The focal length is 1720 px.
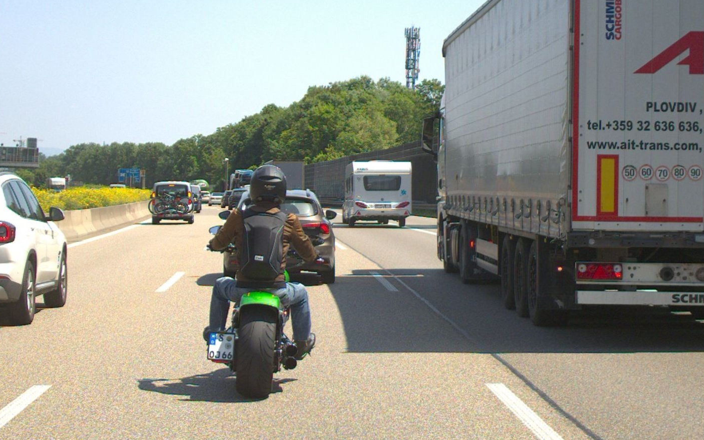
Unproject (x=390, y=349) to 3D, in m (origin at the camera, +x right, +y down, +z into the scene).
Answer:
(0.36, 1.20, 16.17)

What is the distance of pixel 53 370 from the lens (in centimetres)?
1414

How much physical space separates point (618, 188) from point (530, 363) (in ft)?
5.91

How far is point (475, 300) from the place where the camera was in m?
22.8

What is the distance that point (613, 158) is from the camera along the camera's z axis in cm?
1549

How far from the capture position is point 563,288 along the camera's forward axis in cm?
1784

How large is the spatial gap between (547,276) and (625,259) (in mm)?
2084

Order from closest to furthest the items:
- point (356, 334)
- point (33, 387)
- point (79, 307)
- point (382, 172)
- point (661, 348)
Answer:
point (33, 387), point (661, 348), point (356, 334), point (79, 307), point (382, 172)

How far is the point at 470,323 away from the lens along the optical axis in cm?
1922

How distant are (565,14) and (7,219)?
602 cm

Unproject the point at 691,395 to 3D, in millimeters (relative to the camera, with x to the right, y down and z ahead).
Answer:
(2489, 1276, 12646)

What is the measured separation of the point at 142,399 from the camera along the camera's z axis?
12161mm

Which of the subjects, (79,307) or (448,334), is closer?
(448,334)

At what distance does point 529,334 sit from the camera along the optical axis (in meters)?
17.7

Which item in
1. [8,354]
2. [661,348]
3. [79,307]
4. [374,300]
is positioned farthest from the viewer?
[374,300]

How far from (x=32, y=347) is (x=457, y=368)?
417 cm

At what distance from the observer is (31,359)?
49.0 feet

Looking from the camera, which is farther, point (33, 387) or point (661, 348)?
point (661, 348)

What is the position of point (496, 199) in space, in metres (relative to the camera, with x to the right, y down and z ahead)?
(2.00, -0.28, 23.82)

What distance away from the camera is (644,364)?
48.9 ft

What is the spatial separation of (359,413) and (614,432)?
1.75 meters

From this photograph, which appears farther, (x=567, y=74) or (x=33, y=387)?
(x=567, y=74)

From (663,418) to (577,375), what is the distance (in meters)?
2.61
